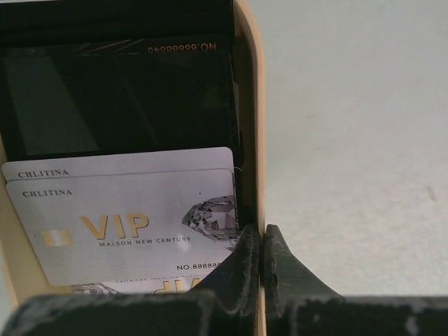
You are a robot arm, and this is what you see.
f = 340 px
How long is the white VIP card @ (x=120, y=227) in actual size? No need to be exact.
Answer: 9 cm
